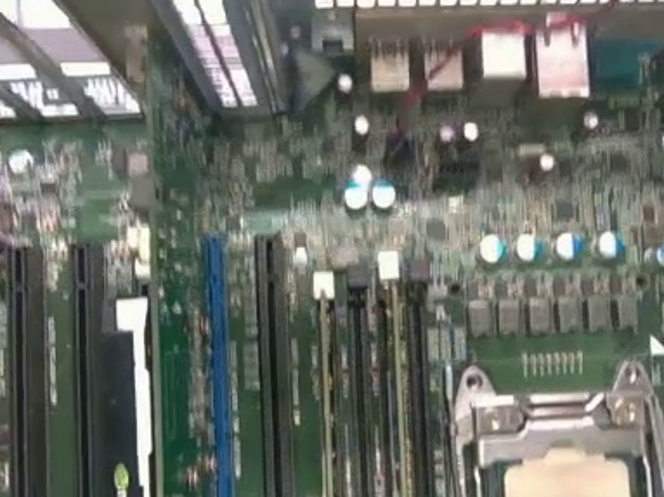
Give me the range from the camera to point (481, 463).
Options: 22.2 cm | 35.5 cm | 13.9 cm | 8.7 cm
22.2 cm
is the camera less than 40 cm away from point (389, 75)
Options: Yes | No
Yes
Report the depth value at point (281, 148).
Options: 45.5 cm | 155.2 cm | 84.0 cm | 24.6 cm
24.6 cm
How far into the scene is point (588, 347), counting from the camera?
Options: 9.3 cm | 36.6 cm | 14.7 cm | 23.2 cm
23.2 cm
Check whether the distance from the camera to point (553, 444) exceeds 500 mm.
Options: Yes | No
No
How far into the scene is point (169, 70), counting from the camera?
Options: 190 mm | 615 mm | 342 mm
190 mm
